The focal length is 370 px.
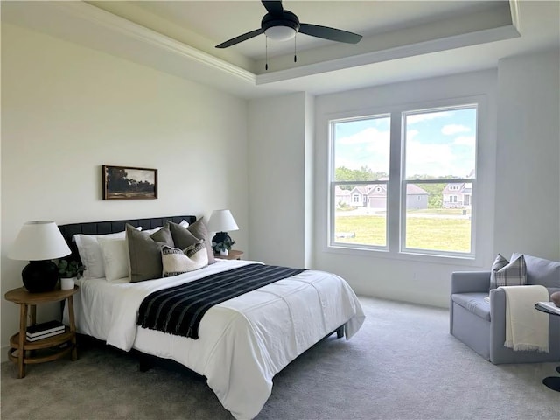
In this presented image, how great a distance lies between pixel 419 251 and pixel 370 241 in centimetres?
69

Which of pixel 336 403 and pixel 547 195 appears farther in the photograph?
pixel 547 195

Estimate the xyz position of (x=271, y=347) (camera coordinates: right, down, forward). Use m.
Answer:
(-0.06, 0.95, 2.58)

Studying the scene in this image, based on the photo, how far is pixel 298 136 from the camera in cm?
547

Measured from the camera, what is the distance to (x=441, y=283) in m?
4.79

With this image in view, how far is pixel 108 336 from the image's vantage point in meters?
3.07

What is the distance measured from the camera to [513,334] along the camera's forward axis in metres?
3.07

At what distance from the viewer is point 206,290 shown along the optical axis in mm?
3000

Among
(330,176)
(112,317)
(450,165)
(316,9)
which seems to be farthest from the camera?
(330,176)

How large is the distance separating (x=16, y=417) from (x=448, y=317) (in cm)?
416

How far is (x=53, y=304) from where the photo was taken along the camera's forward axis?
11.7 feet

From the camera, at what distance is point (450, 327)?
3.83 metres

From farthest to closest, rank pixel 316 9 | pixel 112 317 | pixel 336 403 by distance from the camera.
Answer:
pixel 316 9
pixel 112 317
pixel 336 403

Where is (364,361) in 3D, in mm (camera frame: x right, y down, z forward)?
(729, 1311, 3221)

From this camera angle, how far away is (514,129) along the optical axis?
13.1ft

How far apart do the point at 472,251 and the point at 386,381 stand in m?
2.48

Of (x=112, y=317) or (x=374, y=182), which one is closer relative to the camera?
(x=112, y=317)

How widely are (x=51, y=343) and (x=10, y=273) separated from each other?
77 cm

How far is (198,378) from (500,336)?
247 centimetres

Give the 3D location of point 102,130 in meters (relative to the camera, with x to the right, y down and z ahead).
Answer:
(-1.87, -0.84, 3.94)

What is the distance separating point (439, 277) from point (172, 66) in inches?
165

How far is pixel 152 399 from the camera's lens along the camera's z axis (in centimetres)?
264
